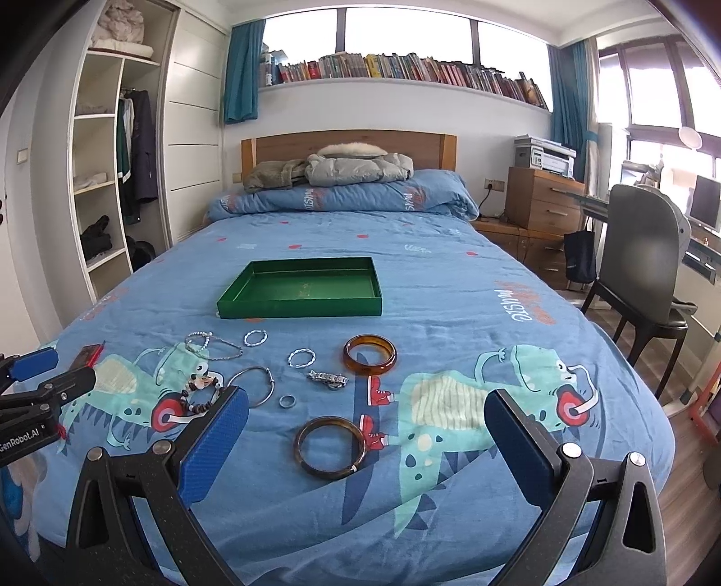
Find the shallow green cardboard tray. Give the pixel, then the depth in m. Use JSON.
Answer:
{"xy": [300, 310], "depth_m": 0.464}

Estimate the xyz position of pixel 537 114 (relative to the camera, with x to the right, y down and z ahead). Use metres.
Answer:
(1.347, -1.529, 1.487)

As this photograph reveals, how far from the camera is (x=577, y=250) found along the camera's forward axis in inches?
54.68

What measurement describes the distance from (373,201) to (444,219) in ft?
1.287

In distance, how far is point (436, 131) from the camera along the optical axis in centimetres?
165.4

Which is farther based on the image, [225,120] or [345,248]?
[225,120]

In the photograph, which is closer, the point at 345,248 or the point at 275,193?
the point at 345,248

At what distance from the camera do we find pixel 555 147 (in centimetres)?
136.0

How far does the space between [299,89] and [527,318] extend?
6.850 feet

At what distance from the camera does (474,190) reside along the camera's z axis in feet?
6.068

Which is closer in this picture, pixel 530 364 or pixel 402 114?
pixel 530 364

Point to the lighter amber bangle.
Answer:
[370, 354]

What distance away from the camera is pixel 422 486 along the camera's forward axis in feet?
0.741

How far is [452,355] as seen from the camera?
387mm

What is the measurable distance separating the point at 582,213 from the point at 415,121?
1386 mm

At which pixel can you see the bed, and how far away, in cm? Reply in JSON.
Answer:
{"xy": [450, 288], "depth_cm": 59.0}

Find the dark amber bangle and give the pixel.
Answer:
[330,446]

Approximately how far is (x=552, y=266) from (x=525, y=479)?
2.090 m

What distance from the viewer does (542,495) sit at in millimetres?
54

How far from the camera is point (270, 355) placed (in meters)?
0.386

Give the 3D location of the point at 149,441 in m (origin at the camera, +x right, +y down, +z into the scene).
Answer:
(-0.269, 0.165, 0.234)
